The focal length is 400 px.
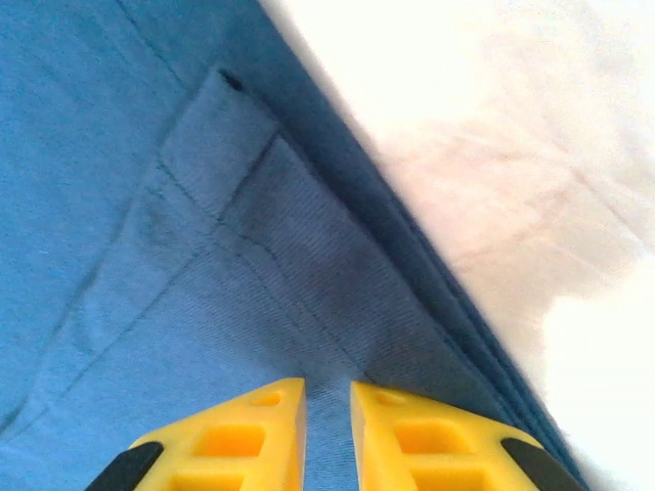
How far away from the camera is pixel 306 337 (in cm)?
8.4

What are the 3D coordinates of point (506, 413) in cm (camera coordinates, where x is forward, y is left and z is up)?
(7.6, -3.5, -3.2)

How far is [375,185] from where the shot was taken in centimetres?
6.7

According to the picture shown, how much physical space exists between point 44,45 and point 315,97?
0.056 metres

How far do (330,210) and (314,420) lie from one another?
0.180ft

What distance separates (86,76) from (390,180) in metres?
0.062

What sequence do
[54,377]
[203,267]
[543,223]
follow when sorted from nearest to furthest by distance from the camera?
[543,223], [203,267], [54,377]

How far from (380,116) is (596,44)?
0.093ft

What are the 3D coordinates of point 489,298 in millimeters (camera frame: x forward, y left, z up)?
(70, -29, -9)

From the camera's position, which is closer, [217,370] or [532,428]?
[532,428]

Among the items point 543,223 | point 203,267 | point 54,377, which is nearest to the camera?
point 543,223

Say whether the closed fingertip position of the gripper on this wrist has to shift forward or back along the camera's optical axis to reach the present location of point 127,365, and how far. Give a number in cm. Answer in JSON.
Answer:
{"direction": "forward", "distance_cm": 1.9}

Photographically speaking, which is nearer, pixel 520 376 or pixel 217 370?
pixel 520 376

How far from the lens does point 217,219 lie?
0.079 m

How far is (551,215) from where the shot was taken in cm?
6.0

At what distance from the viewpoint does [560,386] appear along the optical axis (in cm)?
7.4

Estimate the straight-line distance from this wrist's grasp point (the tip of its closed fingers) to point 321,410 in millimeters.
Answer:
4

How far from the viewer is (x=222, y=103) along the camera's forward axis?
2.74 inches

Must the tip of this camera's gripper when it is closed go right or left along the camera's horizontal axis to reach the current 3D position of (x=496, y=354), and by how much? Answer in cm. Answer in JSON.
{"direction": "right", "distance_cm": 3.1}

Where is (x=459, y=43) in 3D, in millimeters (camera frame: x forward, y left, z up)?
(54, -18, 27)

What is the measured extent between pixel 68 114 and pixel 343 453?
0.100m

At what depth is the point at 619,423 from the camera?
7.3cm

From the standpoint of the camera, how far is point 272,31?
63mm

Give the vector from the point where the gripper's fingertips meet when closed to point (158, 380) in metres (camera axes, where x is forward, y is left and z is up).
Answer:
(0.017, 0.047, -0.001)

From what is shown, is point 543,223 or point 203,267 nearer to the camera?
point 543,223

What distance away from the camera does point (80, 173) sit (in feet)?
0.288

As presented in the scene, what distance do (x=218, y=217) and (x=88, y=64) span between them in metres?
0.038
